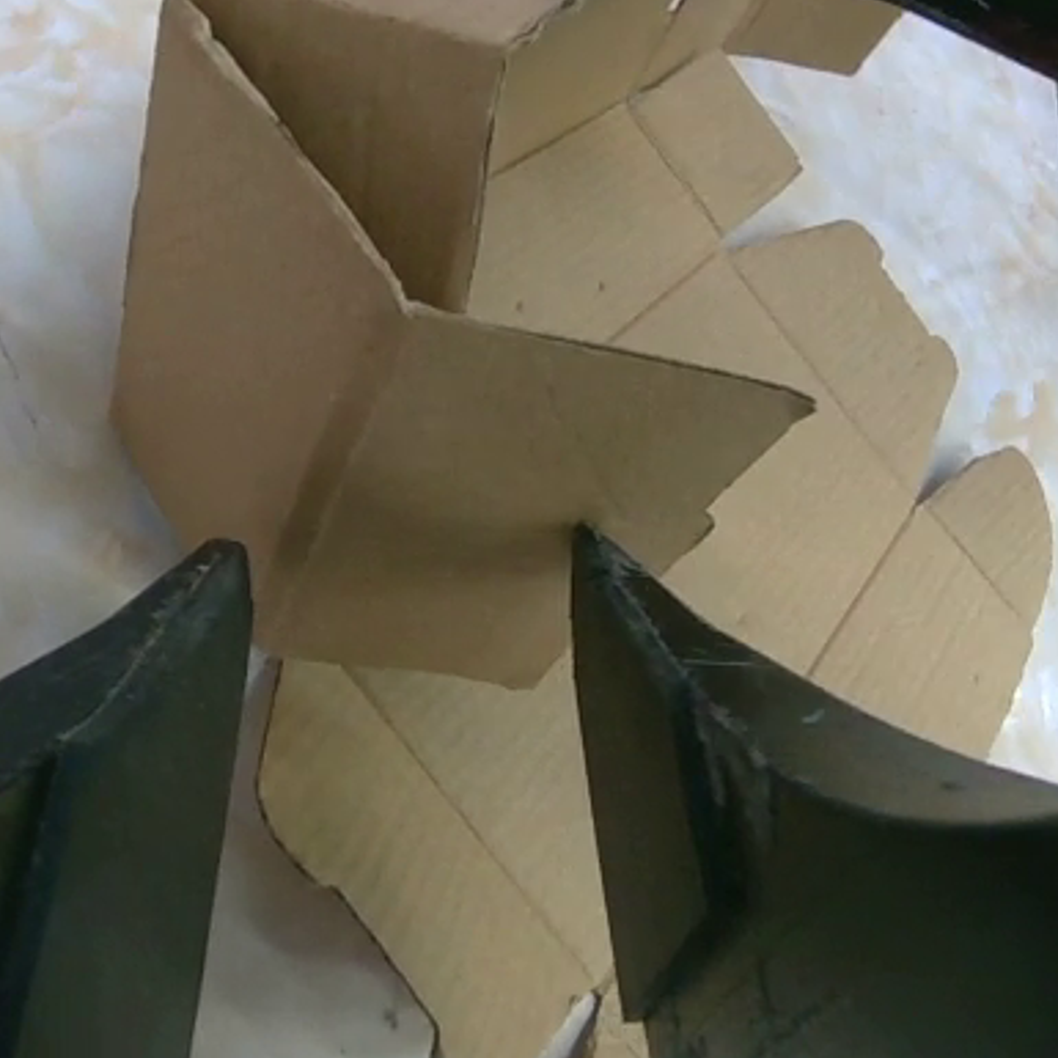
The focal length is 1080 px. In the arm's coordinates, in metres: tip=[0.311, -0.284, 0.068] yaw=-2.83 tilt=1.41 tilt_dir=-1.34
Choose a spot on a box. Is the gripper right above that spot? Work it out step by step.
Box: pixel (449, 320)
Where the gripper would land: (405, 563)
Gap right in the image ≈ -0.015 m (measured in the arm's xy plane; from this camera angle, the point appears right of the landing spot)
Gap up in the image ≈ 0.008 m
Image right, in the arm's axes = (cos(yaw), sin(yaw)) = (cos(-2.83), sin(-2.83)) = (-0.952, -0.307)
Image up, in the arm's axes = (-sin(yaw), cos(yaw)) = (0.307, -0.952)
Move = gap right × image right + gap up × image up = -0.015 × (-0.952, -0.307) + 0.008 × (0.307, -0.952) = (0.017, -0.003) m
Target = tip + move = (0.311, -0.284) + (0.017, -0.003) = (0.328, -0.287) m
Distance to move = √(0.017² + (-0.003)²) = 0.017 m
Lined up (within 0.02 m)? 0.017 < 0.02, so yes
